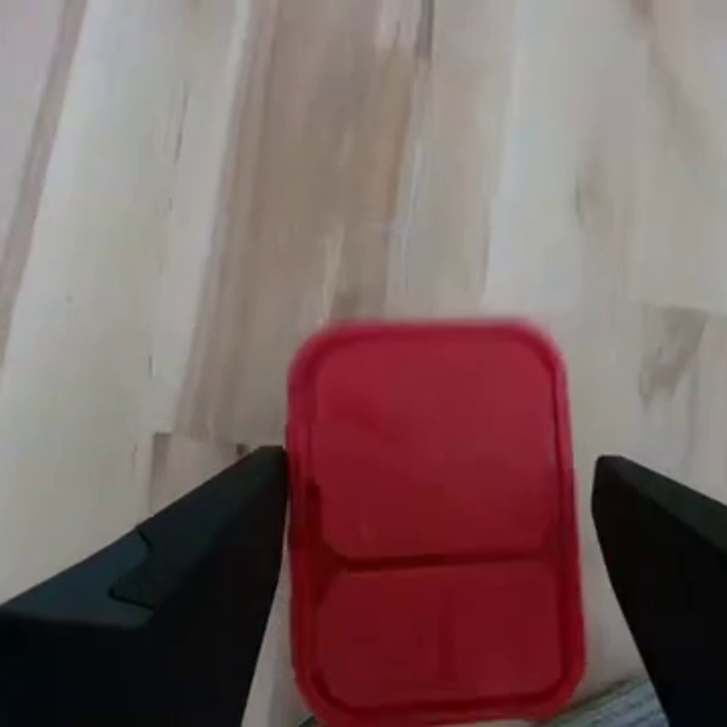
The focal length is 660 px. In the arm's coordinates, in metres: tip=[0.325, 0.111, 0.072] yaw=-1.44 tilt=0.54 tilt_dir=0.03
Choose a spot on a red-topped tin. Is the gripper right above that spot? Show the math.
Red-topped tin: at (435, 604)
Spot straight below the gripper: (445, 478)
Offset right in the image ≈ -0.003 m
Offset up in the image ≈ -0.020 m
Image right, in the arm's axes = (cos(yaw), sin(yaw)) = (cos(-1.44), sin(-1.44)) = (0.130, -0.991)
Image up, in the arm's axes = (-sin(yaw), cos(yaw)) = (0.991, 0.130)
Move = offset right * image right + offset up * image up = -0.003 * (0.130, -0.991) + (-0.020) * (0.991, 0.130) = (-0.020, 0.000) m
Goal = tip + move = (0.325, 0.111) + (-0.020, 0.000) = (0.305, 0.111) m
Distance to move = sqrt((-0.020)^2 + 0.000^2) = 0.02000 m
Lined up (within 0.02 m)? 0.02000 >= 0.02, so no
